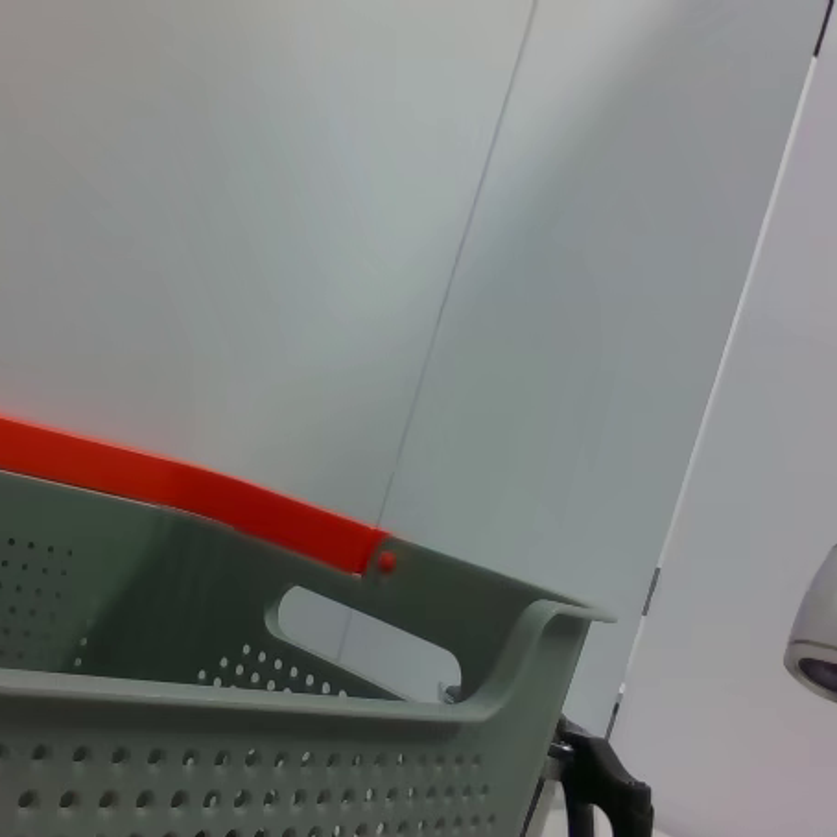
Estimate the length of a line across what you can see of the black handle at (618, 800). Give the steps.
Real size ≈ 4.1 cm
Endpoints: (566, 803), (648, 799)
Size in pixels = √((648 − 566)² + (803 − 799)²) = 82 px
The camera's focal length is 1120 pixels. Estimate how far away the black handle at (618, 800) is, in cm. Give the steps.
Distance = focal length × real size / size in pixels = 1120 × 4.1 / 82 = 56.0 cm
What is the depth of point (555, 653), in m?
0.366
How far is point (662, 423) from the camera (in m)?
0.904
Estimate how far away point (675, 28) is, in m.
0.783
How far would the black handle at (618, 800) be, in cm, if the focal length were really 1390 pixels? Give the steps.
Distance = focal length × real size / size in pixels = 1390 × 4.1 / 82 = 69.5 cm
